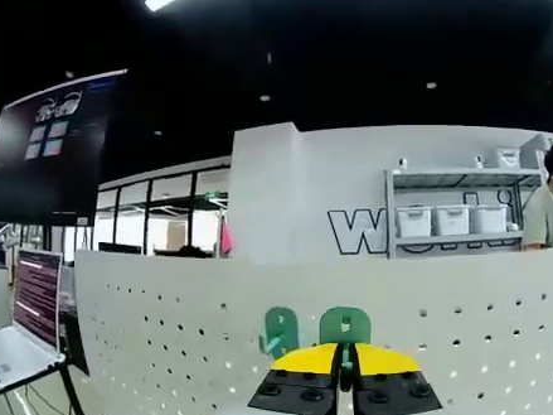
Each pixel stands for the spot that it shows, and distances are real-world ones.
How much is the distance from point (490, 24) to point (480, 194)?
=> 1.77 metres
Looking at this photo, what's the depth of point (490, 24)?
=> 1.19 metres
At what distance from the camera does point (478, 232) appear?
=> 1.71 metres
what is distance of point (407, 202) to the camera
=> 2.44 metres
